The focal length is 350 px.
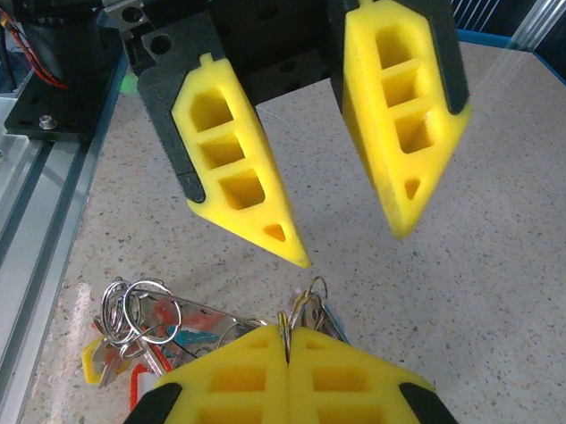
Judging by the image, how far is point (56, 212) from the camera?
27.1cm

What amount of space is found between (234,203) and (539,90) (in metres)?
0.68

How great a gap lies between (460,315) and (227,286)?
0.19 metres

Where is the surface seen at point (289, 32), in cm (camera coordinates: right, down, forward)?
(0.2, -6.1, 12.0)

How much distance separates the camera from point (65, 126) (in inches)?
12.31

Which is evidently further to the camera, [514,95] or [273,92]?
[514,95]

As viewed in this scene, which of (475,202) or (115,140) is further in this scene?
(475,202)

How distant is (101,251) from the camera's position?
0.845ft

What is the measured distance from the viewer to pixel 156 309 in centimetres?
20.4

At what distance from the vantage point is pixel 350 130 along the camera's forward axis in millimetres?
131

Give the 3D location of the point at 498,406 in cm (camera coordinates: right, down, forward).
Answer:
(15.1, 13.6, 24.0)

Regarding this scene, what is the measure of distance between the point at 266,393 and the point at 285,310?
200mm

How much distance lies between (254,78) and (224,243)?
17.0cm

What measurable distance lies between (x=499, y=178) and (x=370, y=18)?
1.285 ft

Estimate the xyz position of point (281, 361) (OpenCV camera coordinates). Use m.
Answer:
(0.000, 0.031, 0.071)

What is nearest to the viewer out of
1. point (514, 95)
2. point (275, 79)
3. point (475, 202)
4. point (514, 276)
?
point (275, 79)

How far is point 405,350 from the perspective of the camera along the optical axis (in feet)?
0.83

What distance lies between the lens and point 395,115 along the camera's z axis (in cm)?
9.1

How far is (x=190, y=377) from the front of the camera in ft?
0.21

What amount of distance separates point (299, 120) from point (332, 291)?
0.21 m

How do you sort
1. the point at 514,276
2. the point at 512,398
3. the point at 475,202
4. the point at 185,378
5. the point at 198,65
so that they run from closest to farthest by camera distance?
the point at 185,378 < the point at 198,65 < the point at 512,398 < the point at 514,276 < the point at 475,202

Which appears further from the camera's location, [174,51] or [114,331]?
[114,331]

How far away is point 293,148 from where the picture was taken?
36.9 cm
